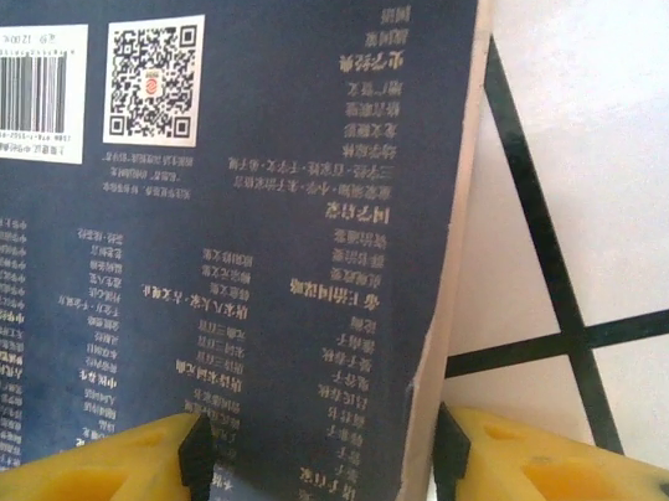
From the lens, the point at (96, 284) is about ten centimetres away.
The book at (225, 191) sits nine centimetres from the camera.
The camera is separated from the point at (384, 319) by eight centimetres.
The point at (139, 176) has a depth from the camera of ten centimetres.
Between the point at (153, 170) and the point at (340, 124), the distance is four centimetres.
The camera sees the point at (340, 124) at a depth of nine centimetres.
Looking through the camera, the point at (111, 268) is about ten centimetres away.
